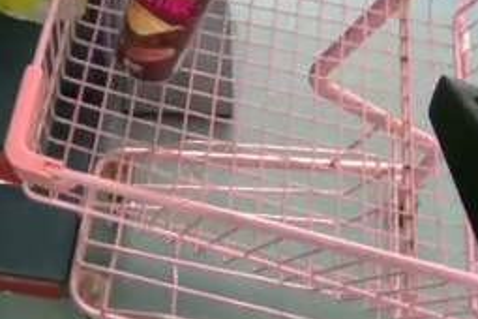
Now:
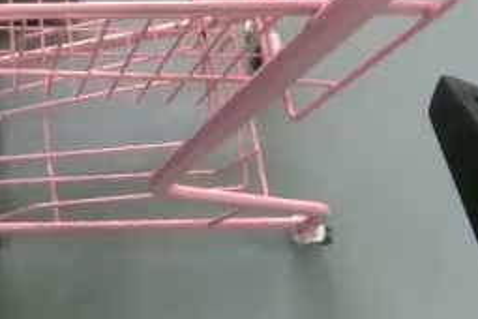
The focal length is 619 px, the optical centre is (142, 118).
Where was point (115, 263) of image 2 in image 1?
out of view
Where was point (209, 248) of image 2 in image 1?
out of view
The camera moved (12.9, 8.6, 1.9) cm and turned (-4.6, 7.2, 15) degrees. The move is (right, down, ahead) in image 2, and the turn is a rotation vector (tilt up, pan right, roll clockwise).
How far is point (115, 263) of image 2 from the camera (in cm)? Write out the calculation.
In image 1: out of view, so can't triangulate
Estimated depth ≈ 105.6 cm
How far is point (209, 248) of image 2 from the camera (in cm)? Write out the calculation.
In image 1: out of view, so can't triangulate
Estimated depth ≈ 107.7 cm
